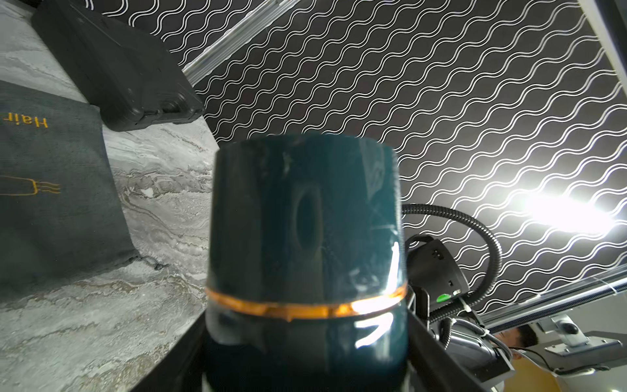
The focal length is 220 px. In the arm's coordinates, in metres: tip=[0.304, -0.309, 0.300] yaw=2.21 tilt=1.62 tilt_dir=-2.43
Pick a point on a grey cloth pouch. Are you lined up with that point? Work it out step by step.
Grey cloth pouch: pixel (50, 190)
Where the gripper would land, going straight down: below the image
Offset right in the image ≈ -0.144 m
Offset up in the image ≈ 0.174 m
Image right, in the arm's axes = (cos(yaw), sin(yaw)) = (cos(2.21), sin(2.21)) = (-0.597, 0.803)
Image up, in the arm's axes = (-sin(yaw), cos(yaw)) = (-0.803, -0.597)
Move = offset right · image right + offset up · image up = -0.144 · (-0.597, 0.803) + 0.174 · (-0.803, -0.597) = (-0.054, -0.220) m
Target = tip + move = (0.304, -0.309) + (-0.054, -0.220) = (0.250, -0.529) m
Length of the move = √((-0.054)² + (-0.220)²) = 0.227 m
Lined up (within 0.02 m)? 0.227 ≥ 0.02, so no
